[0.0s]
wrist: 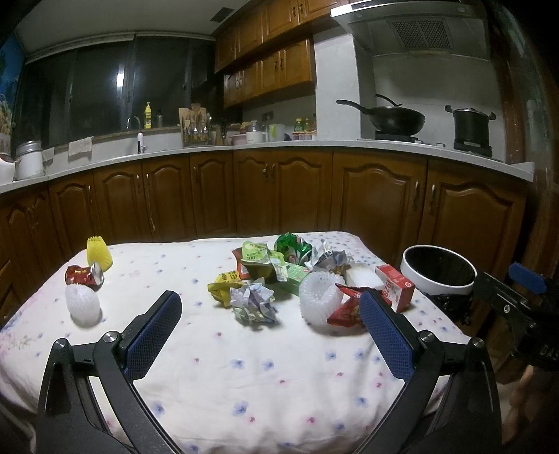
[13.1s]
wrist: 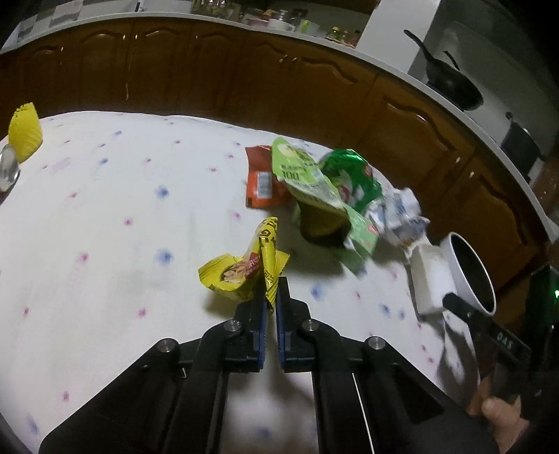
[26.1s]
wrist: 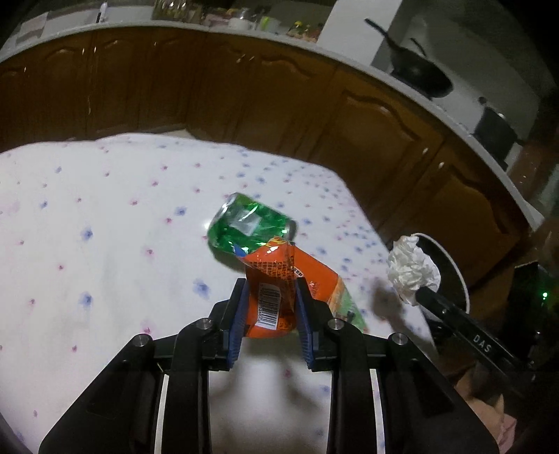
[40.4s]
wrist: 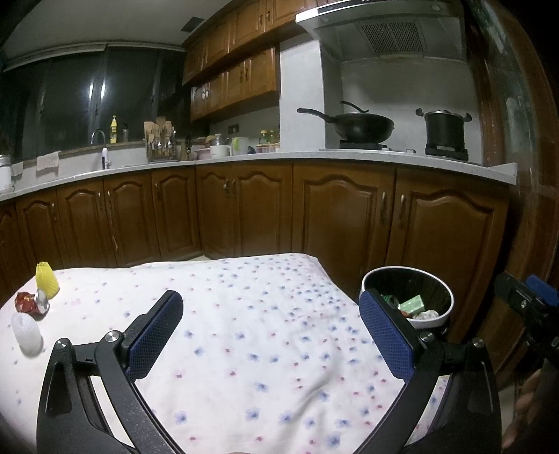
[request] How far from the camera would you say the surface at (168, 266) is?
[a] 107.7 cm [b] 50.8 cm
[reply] b
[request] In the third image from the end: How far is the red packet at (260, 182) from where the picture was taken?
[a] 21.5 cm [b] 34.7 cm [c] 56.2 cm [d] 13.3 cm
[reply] a
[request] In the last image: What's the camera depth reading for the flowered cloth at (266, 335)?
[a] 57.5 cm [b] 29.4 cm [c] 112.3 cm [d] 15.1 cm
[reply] b
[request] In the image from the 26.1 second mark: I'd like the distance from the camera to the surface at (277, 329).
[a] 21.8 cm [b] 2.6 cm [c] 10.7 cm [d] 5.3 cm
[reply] c
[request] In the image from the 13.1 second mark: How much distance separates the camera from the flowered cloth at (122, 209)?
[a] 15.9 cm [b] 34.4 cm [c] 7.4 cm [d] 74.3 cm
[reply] a
